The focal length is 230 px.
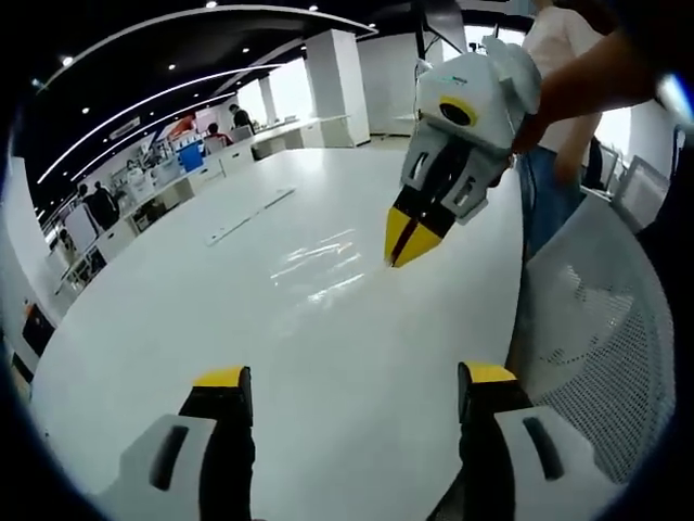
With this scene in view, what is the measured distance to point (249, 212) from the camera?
560 mm

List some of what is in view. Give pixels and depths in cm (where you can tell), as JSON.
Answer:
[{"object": "clear zip bag", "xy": [317, 266]}, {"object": "long flat strip", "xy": [252, 213], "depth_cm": 55.4}, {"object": "grey mesh chair", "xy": [607, 358]}, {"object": "person", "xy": [564, 119]}, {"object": "white table", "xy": [152, 326]}]

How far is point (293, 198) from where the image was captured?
584mm

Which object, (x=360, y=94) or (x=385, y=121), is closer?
(x=360, y=94)

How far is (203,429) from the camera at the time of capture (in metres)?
0.051

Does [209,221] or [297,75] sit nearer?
[209,221]

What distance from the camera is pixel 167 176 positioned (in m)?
1.633

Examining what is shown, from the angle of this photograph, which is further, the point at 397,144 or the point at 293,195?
the point at 397,144

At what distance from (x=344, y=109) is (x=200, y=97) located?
433.1 cm

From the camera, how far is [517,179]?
543mm

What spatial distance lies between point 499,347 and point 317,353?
0.203 meters

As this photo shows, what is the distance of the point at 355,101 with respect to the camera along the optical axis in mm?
3652

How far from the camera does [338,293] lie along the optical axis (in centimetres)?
30.4

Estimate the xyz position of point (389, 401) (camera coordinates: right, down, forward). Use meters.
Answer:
(0.033, 0.129, 0.189)

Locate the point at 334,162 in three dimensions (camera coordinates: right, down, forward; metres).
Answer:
(-0.074, -0.377, 0.798)

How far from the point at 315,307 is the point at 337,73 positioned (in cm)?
461.2

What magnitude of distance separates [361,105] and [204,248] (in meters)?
4.550

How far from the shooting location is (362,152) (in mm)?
874
